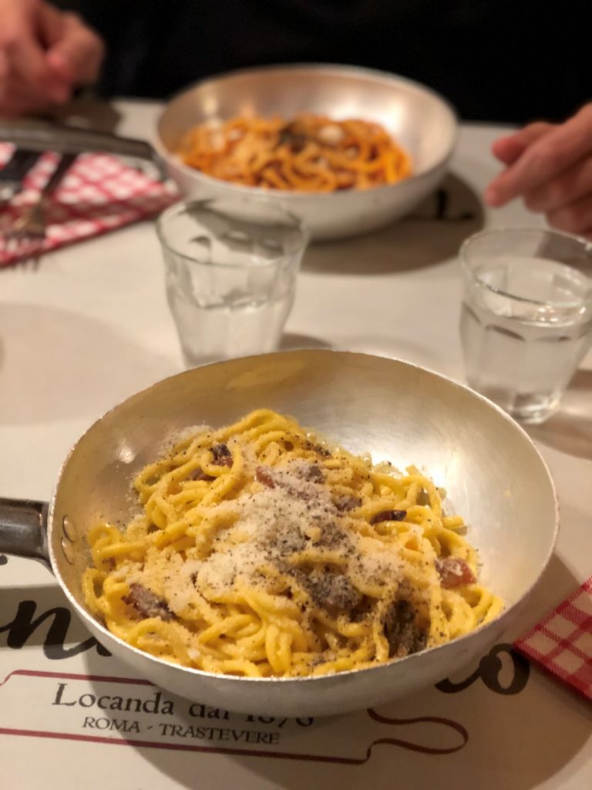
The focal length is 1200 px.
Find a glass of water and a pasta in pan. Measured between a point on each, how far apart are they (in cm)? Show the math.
Glass of water: pixel (230, 275), depth ≈ 63.0 cm
Pasta in pan: pixel (284, 558), depth ≈ 49.2 cm
Gap across the image ≈ 13.3 cm
Depth gap = 63.0 - 49.2 = 13.8 cm
Straight-line distance = √(gap across the image² + depth gap²) = √(13.3² + 13.8²) = 19.2 cm
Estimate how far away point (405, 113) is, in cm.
83.3
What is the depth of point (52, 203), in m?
0.77
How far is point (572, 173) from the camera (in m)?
0.69
